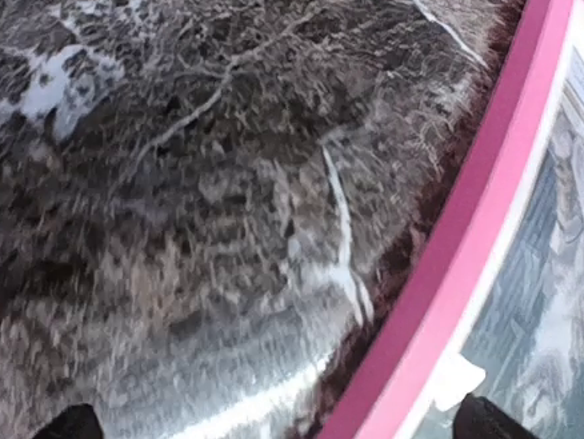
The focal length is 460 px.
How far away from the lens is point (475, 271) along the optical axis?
18.2 cm

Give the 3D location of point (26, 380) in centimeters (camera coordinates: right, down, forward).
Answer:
(-8.2, 5.2, 12.1)

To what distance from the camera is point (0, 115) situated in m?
0.112

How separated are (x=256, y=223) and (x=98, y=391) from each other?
77 mm

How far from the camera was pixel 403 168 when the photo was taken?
0.182 metres

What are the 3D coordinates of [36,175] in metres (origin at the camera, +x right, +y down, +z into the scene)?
(-0.074, -0.012, 0.119)

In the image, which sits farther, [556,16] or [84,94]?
[556,16]

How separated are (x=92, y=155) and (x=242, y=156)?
0.049 metres

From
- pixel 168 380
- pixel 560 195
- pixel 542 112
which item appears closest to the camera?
pixel 168 380

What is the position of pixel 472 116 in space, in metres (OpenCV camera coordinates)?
(0.086, -0.047, 0.201)

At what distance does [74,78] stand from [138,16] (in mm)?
28

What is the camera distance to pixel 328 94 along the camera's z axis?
0.534 ft

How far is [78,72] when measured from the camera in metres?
0.122

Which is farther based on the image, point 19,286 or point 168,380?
point 168,380

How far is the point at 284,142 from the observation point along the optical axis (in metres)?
0.156

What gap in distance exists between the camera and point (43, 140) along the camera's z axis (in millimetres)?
119

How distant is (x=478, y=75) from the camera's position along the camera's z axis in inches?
7.96

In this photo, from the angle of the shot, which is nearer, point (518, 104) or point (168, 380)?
point (168, 380)

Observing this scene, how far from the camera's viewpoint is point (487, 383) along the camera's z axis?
0.205 m

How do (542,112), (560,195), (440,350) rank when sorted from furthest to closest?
(560,195)
(542,112)
(440,350)

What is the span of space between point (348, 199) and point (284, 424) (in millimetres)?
90

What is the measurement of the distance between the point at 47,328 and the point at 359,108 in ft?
0.439

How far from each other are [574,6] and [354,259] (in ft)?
0.723
